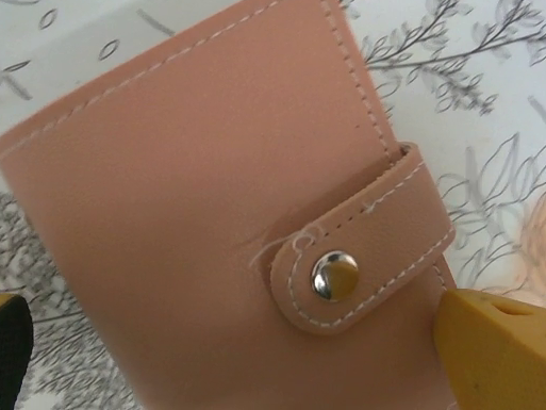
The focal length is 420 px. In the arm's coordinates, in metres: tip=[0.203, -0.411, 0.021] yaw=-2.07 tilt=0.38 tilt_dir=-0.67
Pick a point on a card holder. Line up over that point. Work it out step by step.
Card holder: at (205, 210)
Going straight down, the gripper lands at: (230, 312)
Gap right in the picture ≈ -0.005 m
Gap up in the picture ≈ 0.026 m
Picture right, in the arm's axes = (cos(yaw), sin(yaw)) = (cos(-2.07), sin(-2.07)) = (-0.479, -0.878)
Picture up, in the arm's axes = (-sin(yaw), cos(yaw)) = (0.878, -0.479)
Move = gap right × picture right + gap up × picture up = -0.005 × (-0.479, -0.878) + 0.026 × (0.878, -0.479) = (0.025, -0.008) m
New position = tip + move = (0.203, -0.411) + (0.025, -0.008) = (0.228, -0.419) m
Length of the move = √(0.025² + (-0.008)²) = 0.026 m
Lined up before moving (within 0.02 m)? 0.026 ≥ 0.02, so no
